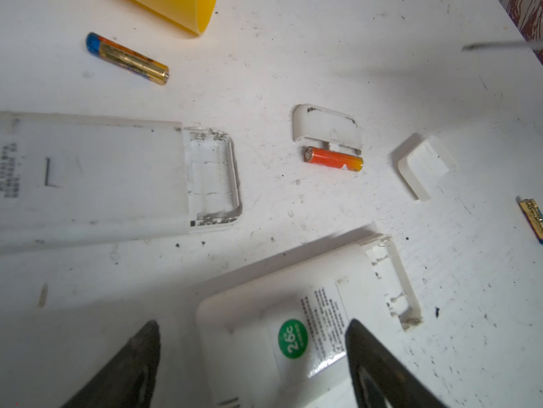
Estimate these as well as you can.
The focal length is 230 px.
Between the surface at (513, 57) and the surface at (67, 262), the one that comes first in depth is the surface at (67, 262).
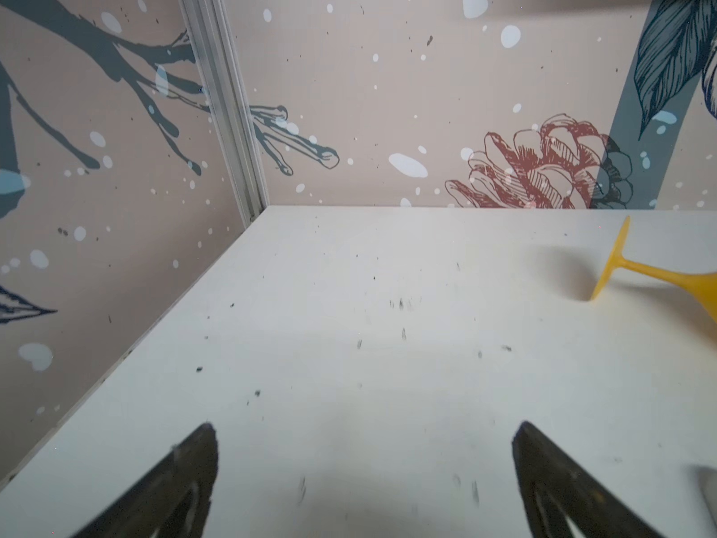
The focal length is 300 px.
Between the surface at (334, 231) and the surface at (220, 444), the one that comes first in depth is the surface at (220, 444).
